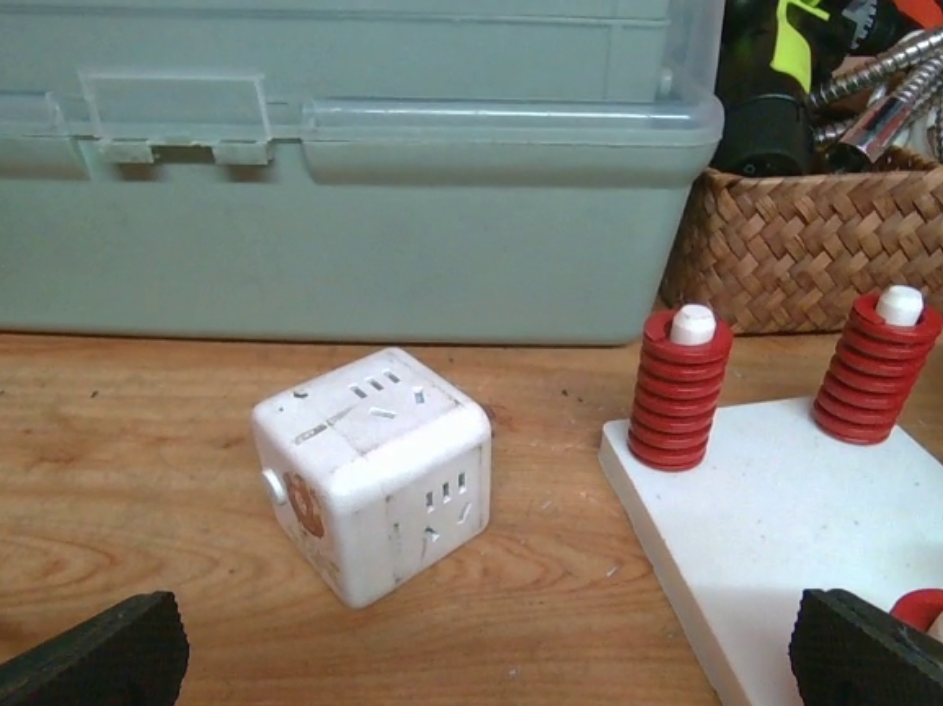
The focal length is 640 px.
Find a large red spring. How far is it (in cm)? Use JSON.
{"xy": [679, 375], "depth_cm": 21.1}
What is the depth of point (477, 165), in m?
0.254
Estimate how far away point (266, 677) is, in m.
0.186
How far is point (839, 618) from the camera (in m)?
0.082
